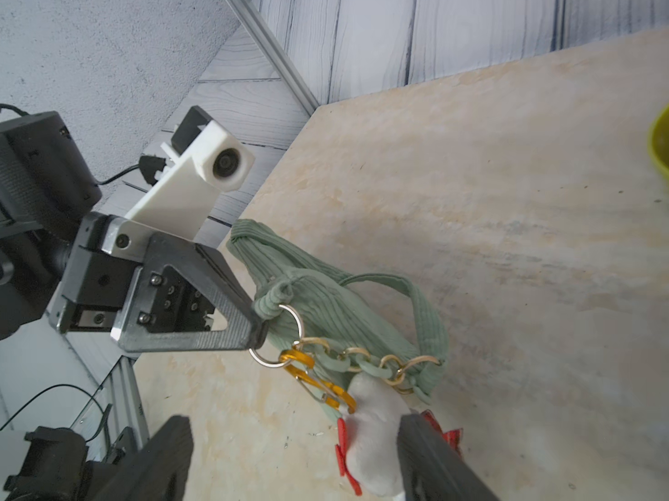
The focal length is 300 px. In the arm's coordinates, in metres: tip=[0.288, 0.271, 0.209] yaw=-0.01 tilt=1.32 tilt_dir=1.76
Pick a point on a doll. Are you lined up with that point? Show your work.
Doll: at (373, 433)
Going straight down, the gripper lands at: (392, 468)
Gap right in the image ≈ -0.004 m
Gap up in the image ≈ 0.013 m
Image right, in the arm's axes = (cos(yaw), sin(yaw)) = (cos(-0.01), sin(-0.01)) = (1.000, -0.010)
Image up, in the arm's axes = (-sin(yaw), cos(yaw)) = (0.010, 1.000)
Move = gap right × image right + gap up × image up = -0.004 × (1.000, -0.010) + 0.013 × (0.010, 1.000) = (-0.004, 0.013) m
Goal = tip + move = (0.288, 0.271) + (-0.004, 0.013) = (0.284, 0.284) m
Length of the move = √((-0.004)² + 0.013²) = 0.014 m
Lined up (within 0.02 m)? 0.014 < 0.02, so yes
